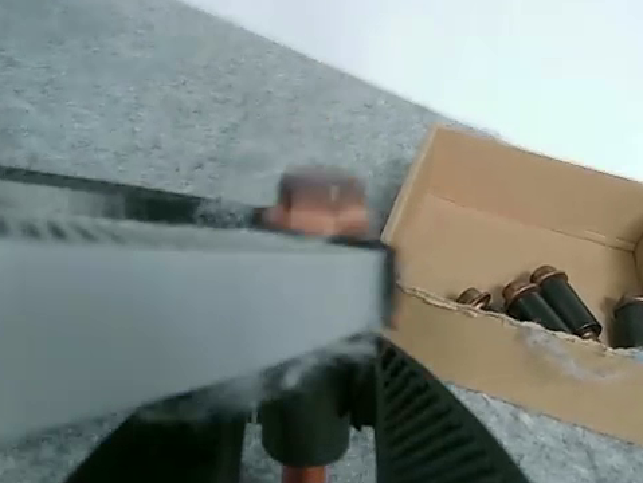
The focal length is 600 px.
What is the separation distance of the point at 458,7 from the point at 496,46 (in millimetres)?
41

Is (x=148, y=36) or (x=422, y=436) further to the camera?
(x=148, y=36)

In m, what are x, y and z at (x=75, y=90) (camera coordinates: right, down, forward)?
(-0.174, -0.107, 0.435)

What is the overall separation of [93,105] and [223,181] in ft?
0.408

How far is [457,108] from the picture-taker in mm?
488

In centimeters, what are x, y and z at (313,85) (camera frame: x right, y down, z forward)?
(-0.7, -13.0, 50.2)

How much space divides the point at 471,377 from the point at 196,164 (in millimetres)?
216

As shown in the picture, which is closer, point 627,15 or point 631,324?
point 631,324

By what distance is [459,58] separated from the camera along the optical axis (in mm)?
469

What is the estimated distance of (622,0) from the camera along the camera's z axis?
0.386 meters

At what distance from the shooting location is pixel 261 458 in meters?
0.229

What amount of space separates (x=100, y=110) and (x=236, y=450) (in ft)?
1.212

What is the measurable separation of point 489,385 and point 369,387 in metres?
0.164

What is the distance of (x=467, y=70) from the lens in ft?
1.539

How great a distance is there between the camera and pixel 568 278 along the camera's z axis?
34.1cm

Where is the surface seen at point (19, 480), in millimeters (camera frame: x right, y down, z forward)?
(-104, 82, 214)

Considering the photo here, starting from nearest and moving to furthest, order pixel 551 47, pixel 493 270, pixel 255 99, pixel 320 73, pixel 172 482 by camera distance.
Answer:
pixel 172 482 < pixel 493 270 < pixel 551 47 < pixel 255 99 < pixel 320 73

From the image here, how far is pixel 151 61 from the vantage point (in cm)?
49.3

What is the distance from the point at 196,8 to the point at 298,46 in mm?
125

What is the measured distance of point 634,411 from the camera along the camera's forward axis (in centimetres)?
24.6

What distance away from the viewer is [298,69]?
52.3 centimetres

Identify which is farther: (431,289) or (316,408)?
(431,289)

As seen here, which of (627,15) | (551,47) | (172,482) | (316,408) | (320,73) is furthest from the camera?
(320,73)
